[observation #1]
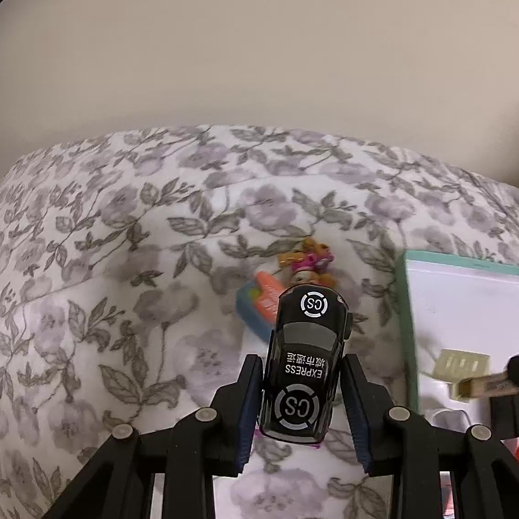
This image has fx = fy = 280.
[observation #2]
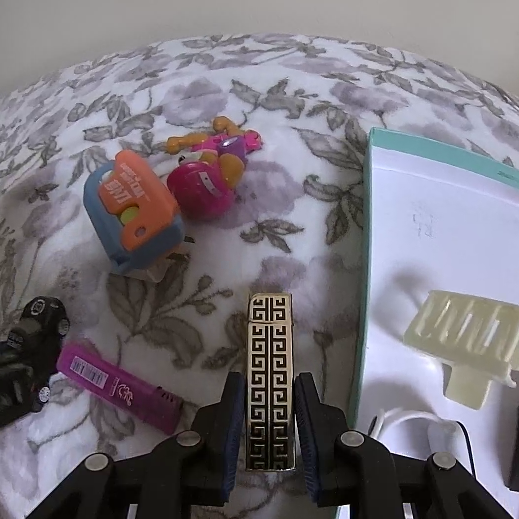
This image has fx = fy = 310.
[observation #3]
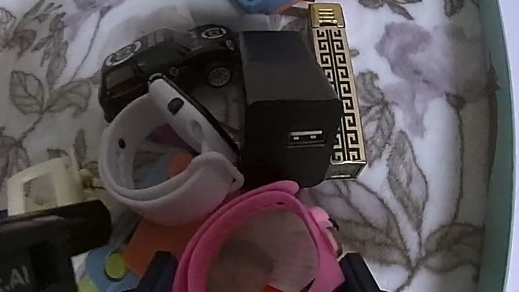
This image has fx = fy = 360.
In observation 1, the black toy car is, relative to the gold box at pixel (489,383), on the left.
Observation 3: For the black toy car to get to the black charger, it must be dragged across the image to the right.
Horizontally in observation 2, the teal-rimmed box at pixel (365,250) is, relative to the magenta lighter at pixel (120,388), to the right.
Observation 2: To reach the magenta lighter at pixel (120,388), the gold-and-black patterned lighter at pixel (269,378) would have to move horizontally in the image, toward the left.
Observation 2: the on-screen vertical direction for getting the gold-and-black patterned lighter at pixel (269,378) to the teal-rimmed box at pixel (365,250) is up
